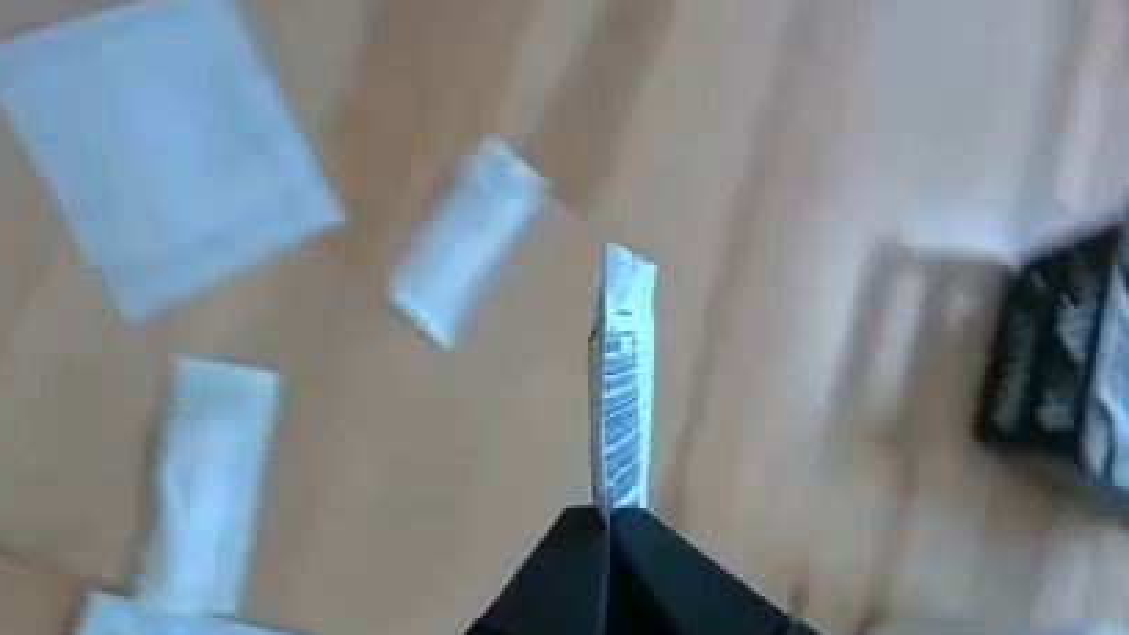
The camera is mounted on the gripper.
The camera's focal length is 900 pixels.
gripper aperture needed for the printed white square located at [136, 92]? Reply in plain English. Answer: About 60 mm, judging by the image.
